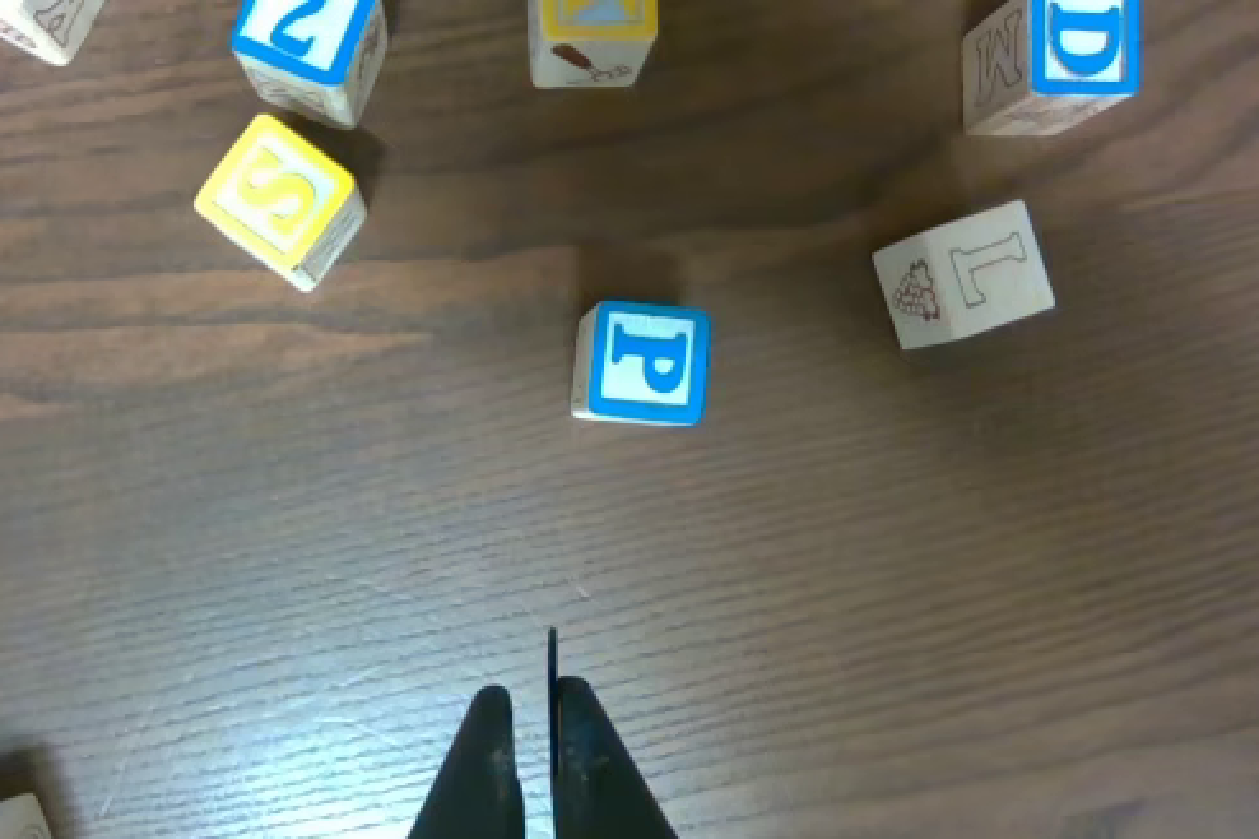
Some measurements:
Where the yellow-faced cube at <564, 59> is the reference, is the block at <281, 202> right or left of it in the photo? Left.
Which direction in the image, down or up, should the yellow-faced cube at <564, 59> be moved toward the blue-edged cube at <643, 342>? Down.
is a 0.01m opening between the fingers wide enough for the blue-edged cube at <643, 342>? No.
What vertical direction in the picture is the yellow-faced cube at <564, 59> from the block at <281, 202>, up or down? Up.
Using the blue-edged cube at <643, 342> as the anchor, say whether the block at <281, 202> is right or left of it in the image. Left.
